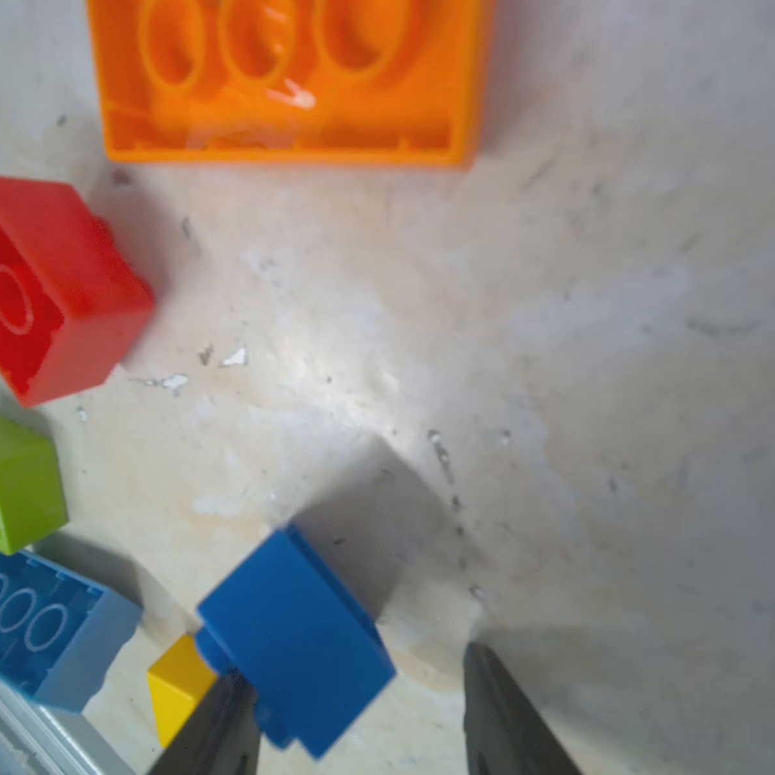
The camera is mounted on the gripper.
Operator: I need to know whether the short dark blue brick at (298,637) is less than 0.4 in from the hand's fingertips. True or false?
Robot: False.
